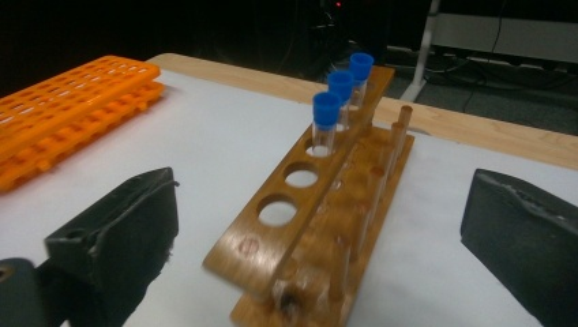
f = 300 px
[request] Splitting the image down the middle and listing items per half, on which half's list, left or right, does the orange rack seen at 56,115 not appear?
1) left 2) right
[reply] 2
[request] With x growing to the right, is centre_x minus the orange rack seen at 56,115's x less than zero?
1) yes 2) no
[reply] 2
